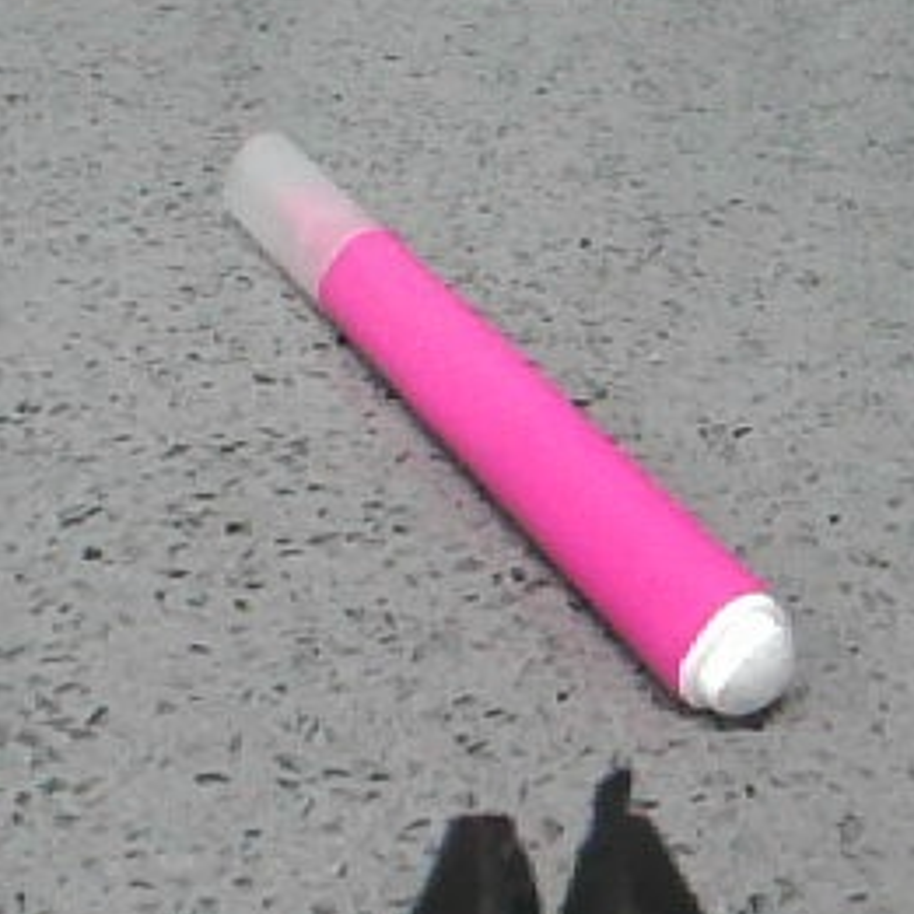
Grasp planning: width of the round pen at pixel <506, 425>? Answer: 1.6 centimetres
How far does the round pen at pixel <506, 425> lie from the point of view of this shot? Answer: 22.1 centimetres
